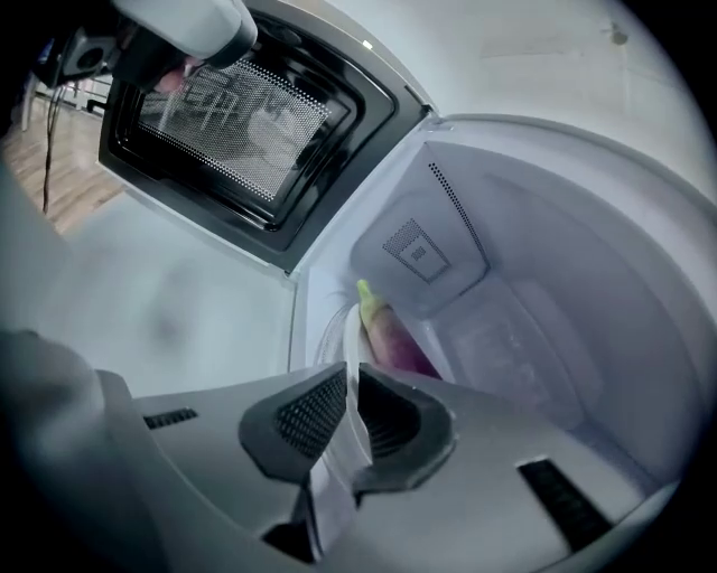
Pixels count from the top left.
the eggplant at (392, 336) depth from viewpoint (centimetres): 14
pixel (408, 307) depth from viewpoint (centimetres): 31
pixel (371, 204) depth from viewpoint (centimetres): 16
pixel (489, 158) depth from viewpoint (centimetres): 7
